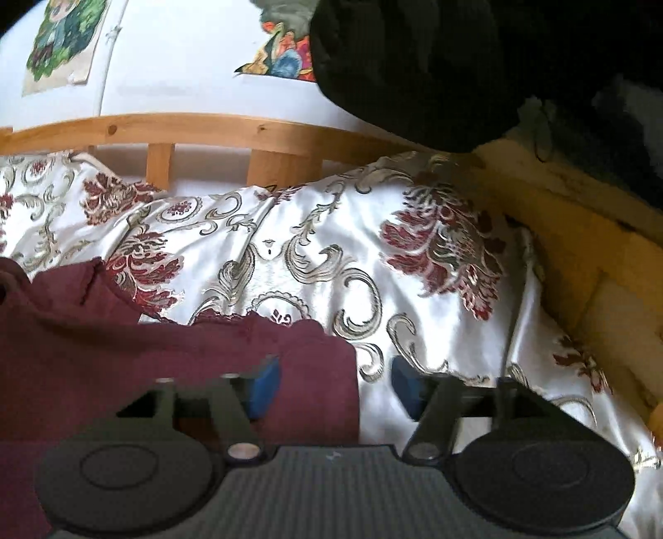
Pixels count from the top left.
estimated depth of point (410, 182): 35.5 cm
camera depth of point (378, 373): 20.7 cm
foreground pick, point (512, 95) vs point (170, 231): Point (512, 95)
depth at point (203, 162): 46.7 cm
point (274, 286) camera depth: 28.9 cm
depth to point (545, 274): 30.1 cm
